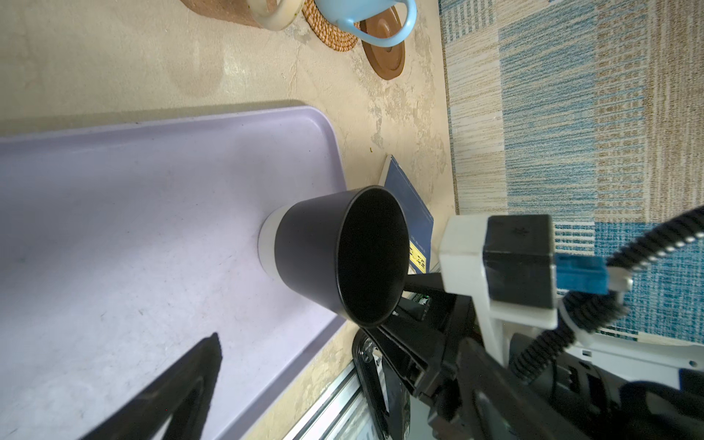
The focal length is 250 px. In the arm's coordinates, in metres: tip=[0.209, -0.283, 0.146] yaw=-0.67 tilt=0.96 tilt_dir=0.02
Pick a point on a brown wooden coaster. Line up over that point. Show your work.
Brown wooden coaster: at (387, 58)
Where the gripper would land: (205, 298)
Offset right in the image: about 0.231 m
Offset up in the image: about 0.282 m
Image right, in the arm's axes = (cos(yaw), sin(yaw)) = (cos(-0.67), sin(-0.67)) = (0.784, -0.621)
Image up, in the arm's axes = (-sin(yaw), cos(yaw)) = (0.621, 0.784)
Move = offset right * image right + offset up * image up = 0.231 * (0.784, -0.621) + 0.282 * (0.621, 0.784) = (0.356, 0.078) m
Goal = tip + move = (0.209, -0.283) + (0.356, 0.078) = (0.565, -0.205) m
Length of the move = sqrt(0.356^2 + 0.078^2) = 0.364 m
Lined up before the move (within 0.02 m)? 0.364 >= 0.02, so no
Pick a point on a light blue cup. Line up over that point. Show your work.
Light blue cup: at (345, 19)
Where the gripper would land: (205, 298)
Offset right in the image: about 0.113 m
Offset up in the image: about 0.254 m
Image right, in the arm's axes = (cos(yaw), sin(yaw)) = (cos(-0.67), sin(-0.67)) = (0.784, -0.621)
Image up, in the arm's axes = (-sin(yaw), cos(yaw)) = (0.621, 0.784)
Move = offset right * image right + offset up * image up = 0.113 * (0.784, -0.621) + 0.254 * (0.621, 0.784) = (0.246, 0.129) m
Goal = tip + move = (0.209, -0.283) + (0.246, 0.129) = (0.455, -0.154) m
Length of the move = sqrt(0.246^2 + 0.129^2) = 0.278 m
Lined up before the move (within 0.02 m)? 0.278 >= 0.02, so no
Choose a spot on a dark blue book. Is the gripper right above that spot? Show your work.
Dark blue book: at (394, 179)
Where the gripper would land: (205, 298)
Offset right in the image: about 0.257 m
Offset up in the image: about 0.120 m
Image right, in the arm's axes = (cos(yaw), sin(yaw)) = (cos(-0.67), sin(-0.67)) = (0.784, -0.621)
Image up, in the arm's axes = (-sin(yaw), cos(yaw)) = (0.621, 0.784)
Move = offset right * image right + offset up * image up = 0.257 * (0.784, -0.621) + 0.120 * (0.621, 0.784) = (0.276, -0.066) m
Goal = tip + move = (0.209, -0.283) + (0.276, -0.066) = (0.485, -0.349) m
Length of the move = sqrt(0.276^2 + (-0.066)^2) = 0.284 m
Lined up (within 0.02 m)? 0.284 >= 0.02, so no
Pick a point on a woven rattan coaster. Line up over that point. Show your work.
Woven rattan coaster: at (341, 40)
Where the gripper would land: (205, 298)
Offset right in the image: about 0.135 m
Offset up in the image: about 0.258 m
Image right, in the arm's axes = (cos(yaw), sin(yaw)) = (cos(-0.67), sin(-0.67)) = (0.784, -0.621)
Image up, in the arm's axes = (-sin(yaw), cos(yaw)) = (0.621, 0.784)
Move = offset right * image right + offset up * image up = 0.135 * (0.784, -0.621) + 0.258 * (0.621, 0.784) = (0.266, 0.118) m
Goal = tip + move = (0.209, -0.283) + (0.266, 0.118) = (0.475, -0.165) m
Length of the move = sqrt(0.266^2 + 0.118^2) = 0.291 m
Lined up before the move (within 0.02 m)? 0.291 >= 0.02, so no
